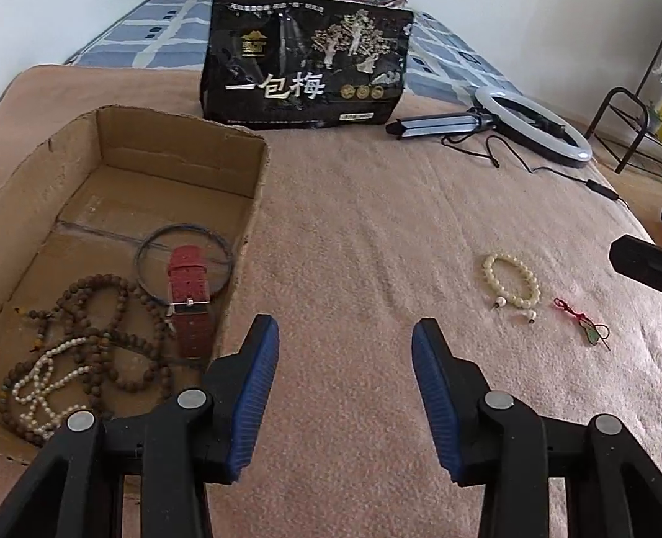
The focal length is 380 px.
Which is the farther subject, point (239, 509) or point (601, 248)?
point (601, 248)

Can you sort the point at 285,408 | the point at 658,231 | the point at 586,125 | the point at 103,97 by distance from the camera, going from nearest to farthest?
the point at 285,408 → the point at 103,97 → the point at 658,231 → the point at 586,125

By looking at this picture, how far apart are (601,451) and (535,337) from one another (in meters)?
0.26

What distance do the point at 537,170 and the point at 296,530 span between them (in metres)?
0.54

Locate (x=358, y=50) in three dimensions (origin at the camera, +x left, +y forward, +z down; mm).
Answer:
(-30, 376, -242)

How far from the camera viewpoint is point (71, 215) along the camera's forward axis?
9.87 inches

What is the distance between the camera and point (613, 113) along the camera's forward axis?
5.580 feet

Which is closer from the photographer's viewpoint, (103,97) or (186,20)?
(103,97)

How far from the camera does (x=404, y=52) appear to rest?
0.40m

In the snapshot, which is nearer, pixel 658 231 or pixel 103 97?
pixel 103 97

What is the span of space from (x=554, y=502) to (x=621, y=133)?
2521 millimetres

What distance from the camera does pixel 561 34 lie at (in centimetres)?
141.3

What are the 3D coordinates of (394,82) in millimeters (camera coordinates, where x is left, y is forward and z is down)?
(-75, 415, -221)

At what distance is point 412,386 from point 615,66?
2.37 metres

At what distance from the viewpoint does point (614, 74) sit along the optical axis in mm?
1562

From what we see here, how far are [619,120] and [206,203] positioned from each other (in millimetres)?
2496

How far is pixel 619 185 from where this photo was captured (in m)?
1.39

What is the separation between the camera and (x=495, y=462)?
65 millimetres

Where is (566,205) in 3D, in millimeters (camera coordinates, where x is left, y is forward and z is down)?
(-321, 446, -79)

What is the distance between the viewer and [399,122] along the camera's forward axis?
1.393ft

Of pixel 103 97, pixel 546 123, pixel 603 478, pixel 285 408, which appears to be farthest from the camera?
pixel 546 123

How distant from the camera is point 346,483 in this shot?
0.626 ft

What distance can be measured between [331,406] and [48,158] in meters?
0.27
